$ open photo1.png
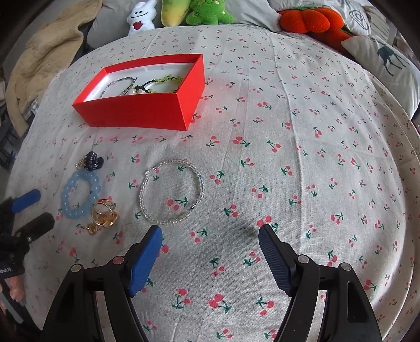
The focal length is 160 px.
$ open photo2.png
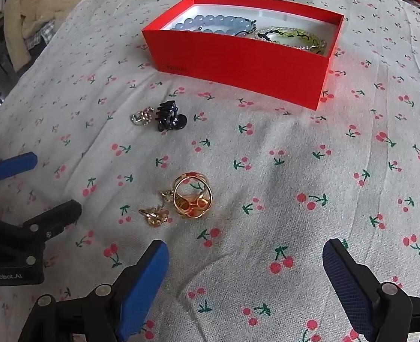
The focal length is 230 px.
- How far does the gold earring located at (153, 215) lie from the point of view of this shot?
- That's 14.9 centimeters.
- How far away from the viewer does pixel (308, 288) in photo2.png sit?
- 10.6 centimeters.
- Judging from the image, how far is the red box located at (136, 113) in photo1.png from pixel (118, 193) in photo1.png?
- approx 9.1 centimeters
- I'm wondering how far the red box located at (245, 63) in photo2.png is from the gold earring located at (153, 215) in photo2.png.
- They're about 13.6 centimeters apart.
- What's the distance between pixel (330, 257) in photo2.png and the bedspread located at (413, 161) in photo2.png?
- Close to 12.1 centimeters.
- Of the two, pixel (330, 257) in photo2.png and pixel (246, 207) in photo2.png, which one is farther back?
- Pixel (246, 207) in photo2.png is more distant.
